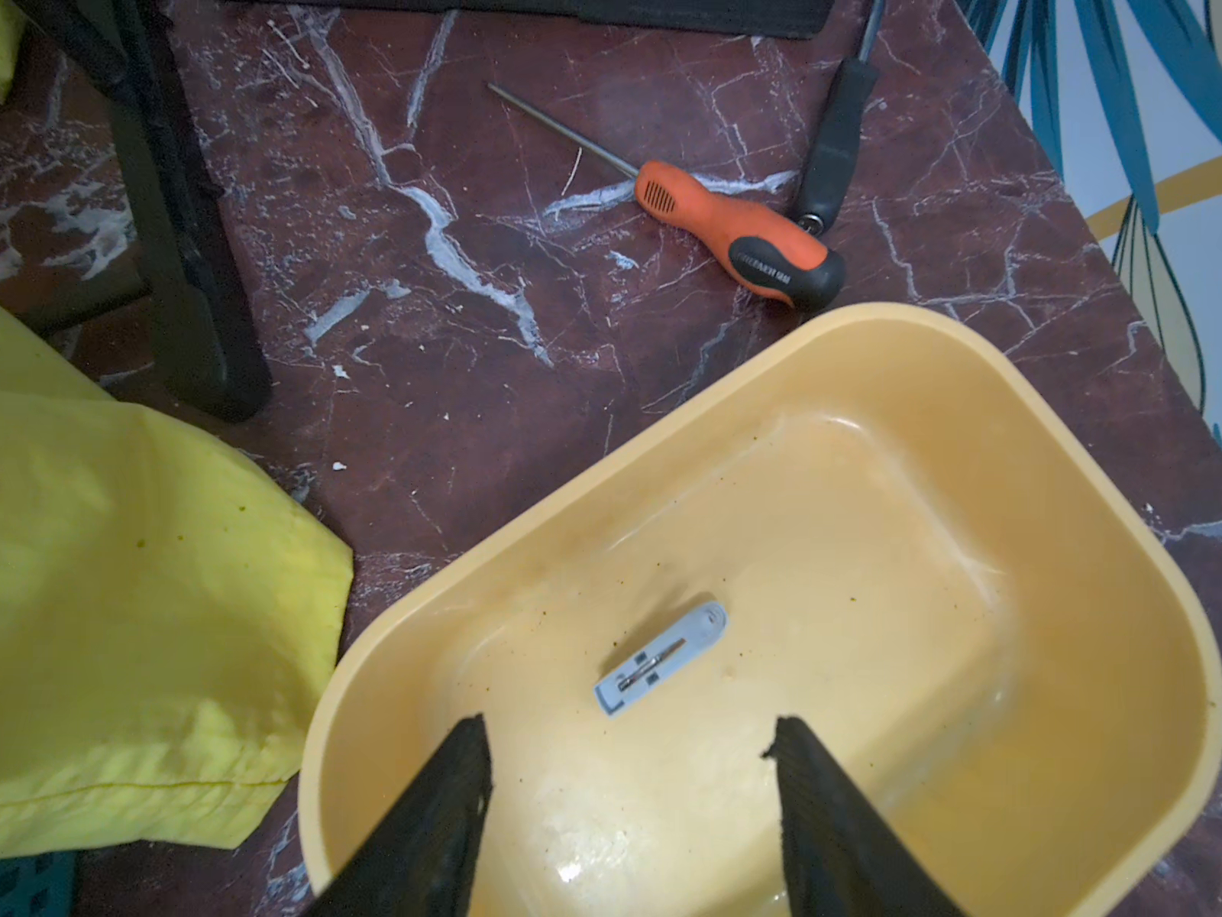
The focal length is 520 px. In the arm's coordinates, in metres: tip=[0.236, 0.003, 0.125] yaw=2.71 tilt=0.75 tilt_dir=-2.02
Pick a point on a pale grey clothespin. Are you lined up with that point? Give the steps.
Pale grey clothespin: at (660, 658)
Where the gripper would land if lowered vertically: (624, 681)
Error right in the image ≈ 0.013 m
Error up in the image ≈ 0.007 m
Image right, in the arm's axes = (cos(yaw), sin(yaw)) = (cos(2.71), sin(2.71)) = (-0.908, 0.418)
Image up, in the arm's axes = (-sin(yaw), cos(yaw)) = (-0.418, -0.908)
Move = error right × image right + error up × image up = 0.013 × (-0.908, 0.418) + 0.007 × (-0.418, -0.908) = (-0.015, -0.001) m
Goal = tip + move = (0.236, 0.003) + (-0.015, -0.001) = (0.221, 0.002) m
Length of the move = √((-0.015)² + (-0.001)²) = 0.015 m
Lined up (within 0.02 m)? 0.015 < 0.02, so yes
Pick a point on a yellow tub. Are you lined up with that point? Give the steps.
Yellow tub: at (1145, 604)
Where the gripper would land if lowered vertically: (624, 681)
Error right in the image ≈ 0.160 m
Error up in the image ≈ 0.025 m
Image right, in the arm's axes = (cos(yaw), sin(yaw)) = (cos(2.71), sin(2.71)) = (-0.908, 0.418)
Image up, in the arm's axes = (-sin(yaw), cos(yaw)) = (-0.418, -0.908)
Move = error right × image right + error up × image up = 0.160 × (-0.908, 0.418) + 0.025 × (-0.418, -0.908) = (-0.156, 0.044) m
Goal = tip + move = (0.236, 0.003) + (-0.156, 0.044) = (0.080, 0.047) m
Length of the move = √((-0.156)² + 0.044²) = 0.162 m
Lined up (within 0.02 m)? 0.162 ≥ 0.02, so no
